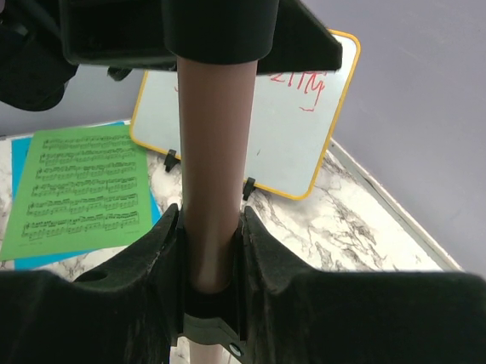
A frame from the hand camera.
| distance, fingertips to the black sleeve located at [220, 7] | 4 inches |
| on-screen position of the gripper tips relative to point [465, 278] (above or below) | above |
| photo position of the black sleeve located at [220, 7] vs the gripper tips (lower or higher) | higher |
